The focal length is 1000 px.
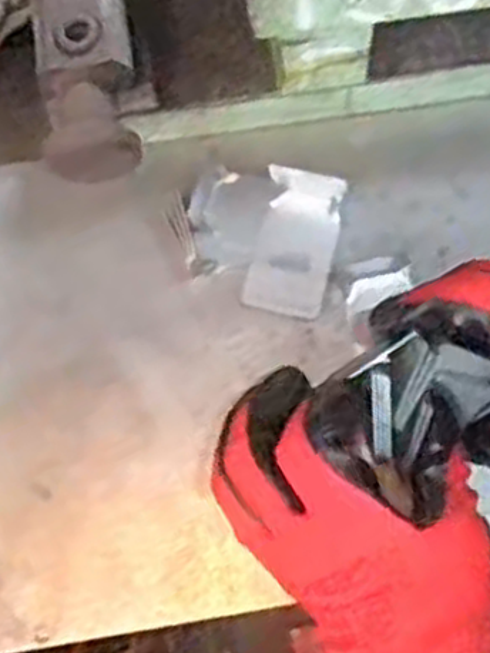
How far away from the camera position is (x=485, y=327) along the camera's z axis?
0.383 metres

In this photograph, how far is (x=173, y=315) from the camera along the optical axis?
0.461m

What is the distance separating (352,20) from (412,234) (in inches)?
4.33

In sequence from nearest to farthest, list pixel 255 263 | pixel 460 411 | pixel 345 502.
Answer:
1. pixel 345 502
2. pixel 460 411
3. pixel 255 263

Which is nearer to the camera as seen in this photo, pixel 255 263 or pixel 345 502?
pixel 345 502

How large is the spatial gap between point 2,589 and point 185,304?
14.3 centimetres

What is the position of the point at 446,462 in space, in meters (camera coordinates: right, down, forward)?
(0.081, 0.054, 0.398)

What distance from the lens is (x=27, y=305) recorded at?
46.7 centimetres

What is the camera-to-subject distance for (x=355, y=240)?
461 mm

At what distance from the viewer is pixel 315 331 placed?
1.488 feet

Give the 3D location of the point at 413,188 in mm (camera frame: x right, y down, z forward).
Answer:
(80, -65, 467)

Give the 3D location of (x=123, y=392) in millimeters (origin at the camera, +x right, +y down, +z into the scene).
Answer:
(-54, 29, 453)

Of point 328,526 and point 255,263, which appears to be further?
point 255,263

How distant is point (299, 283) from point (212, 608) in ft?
0.480

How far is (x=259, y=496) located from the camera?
0.382 metres

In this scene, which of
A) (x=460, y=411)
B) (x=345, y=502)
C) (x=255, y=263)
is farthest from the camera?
(x=255, y=263)

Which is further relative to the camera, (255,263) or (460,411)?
(255,263)

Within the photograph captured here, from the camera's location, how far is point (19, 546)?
0.443m

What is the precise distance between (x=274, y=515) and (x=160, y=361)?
105 millimetres

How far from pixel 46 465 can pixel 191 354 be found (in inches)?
3.10

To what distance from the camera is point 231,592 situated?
1.427 feet

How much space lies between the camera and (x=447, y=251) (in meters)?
0.459

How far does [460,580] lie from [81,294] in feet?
0.697
